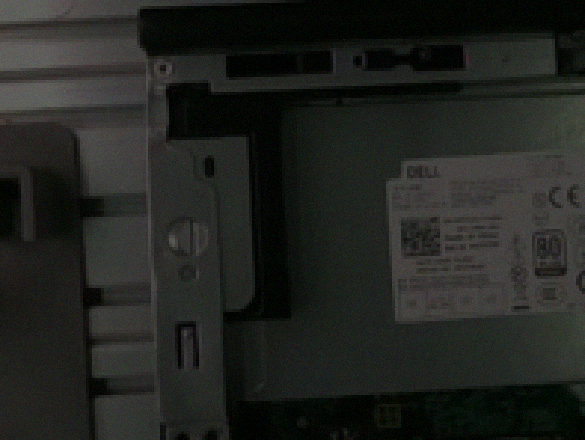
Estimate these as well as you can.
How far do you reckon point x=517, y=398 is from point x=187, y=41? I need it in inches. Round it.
9 inches
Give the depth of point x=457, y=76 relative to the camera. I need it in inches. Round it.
8 inches
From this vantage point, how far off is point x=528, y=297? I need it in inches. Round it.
9 inches
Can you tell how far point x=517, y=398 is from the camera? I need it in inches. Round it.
15 inches
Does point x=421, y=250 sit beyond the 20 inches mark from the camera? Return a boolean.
false
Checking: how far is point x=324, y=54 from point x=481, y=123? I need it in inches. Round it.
2 inches
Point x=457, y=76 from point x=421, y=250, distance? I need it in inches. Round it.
2 inches
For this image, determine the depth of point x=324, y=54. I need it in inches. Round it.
8 inches
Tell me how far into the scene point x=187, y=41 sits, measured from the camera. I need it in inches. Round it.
8 inches
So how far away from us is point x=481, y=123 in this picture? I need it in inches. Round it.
9 inches
